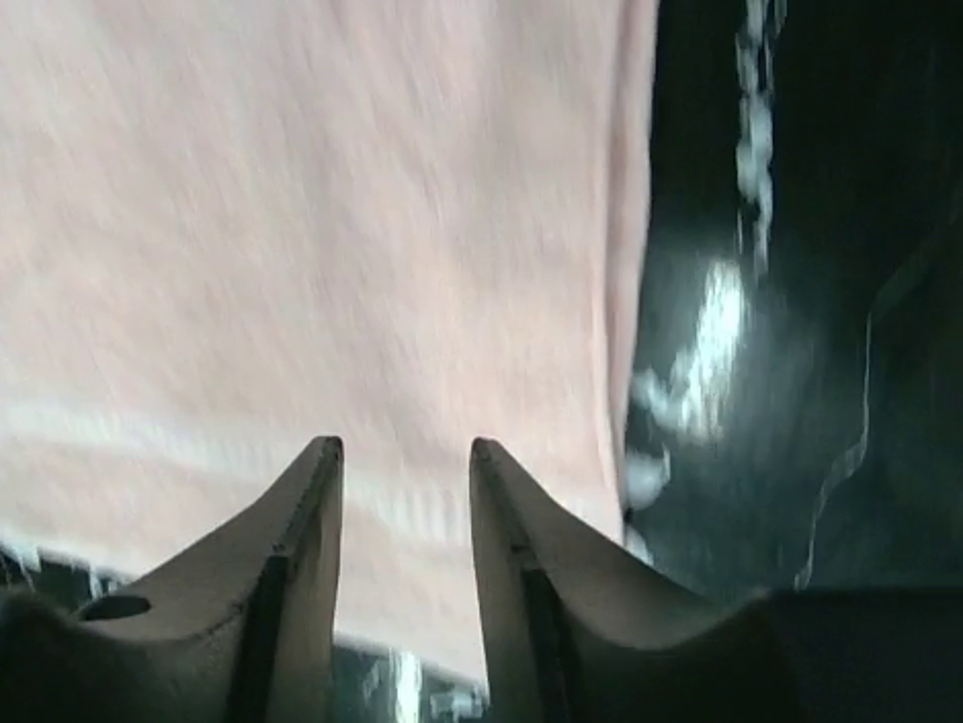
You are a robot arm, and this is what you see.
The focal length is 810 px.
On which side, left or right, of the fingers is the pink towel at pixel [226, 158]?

left

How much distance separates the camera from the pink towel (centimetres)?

24.6 centimetres

